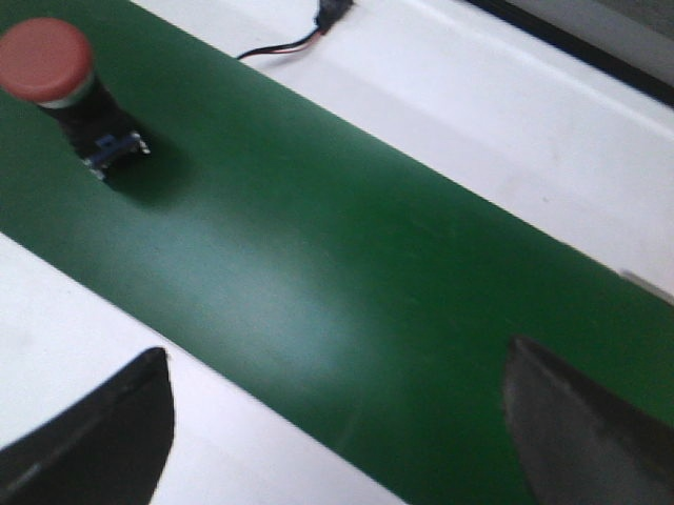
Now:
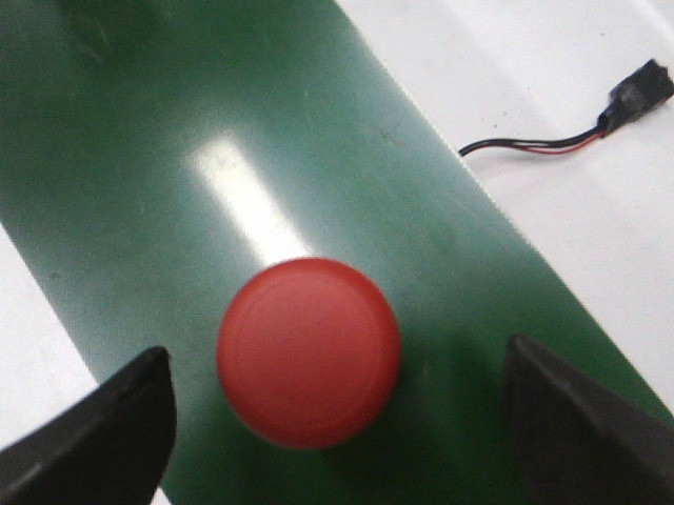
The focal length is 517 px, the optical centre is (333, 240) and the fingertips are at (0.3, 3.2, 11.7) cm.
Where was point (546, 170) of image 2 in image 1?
[299, 64]
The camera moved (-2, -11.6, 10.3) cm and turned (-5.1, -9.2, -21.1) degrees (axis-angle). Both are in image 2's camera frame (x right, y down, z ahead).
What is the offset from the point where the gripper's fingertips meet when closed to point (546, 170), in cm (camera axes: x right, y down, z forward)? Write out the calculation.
In image 1: (299, 64)
Lens distortion: small
Corrected for the turn = (299, 64) rotated by (5.1, 9.2, 21.1) degrees = (458, 24)
Parallax in y = 24 - 170 = -146 px
Pixels from centre = 24 - 240 = -216 px
Depth = (focal length * move down - pixels from centre * move ahead) / parallax = (517 * (-11.6) - (-216) * 10.3) / (-146) = (-5997.2 - (-2224.8)) / (-146) = -3772.4 / (-146) = 25.8 cm
Right of the camera = (x - centre x) * depth / focal length = (546 - 333) * 25.8 / 517 = 10.6 cm
Down from the camera = (y - centre y) * depth / focal length = (170 - 240) * 25.8 / 517 = -3.5 cm
Offset = (right, down, depth) - fingertips = (10.6, -3.5, 25.8) - (0.3, 3.2, 11.7) = (10.3, -6.7, 14.1) cm
Would the fingertips close on that exact spot? no
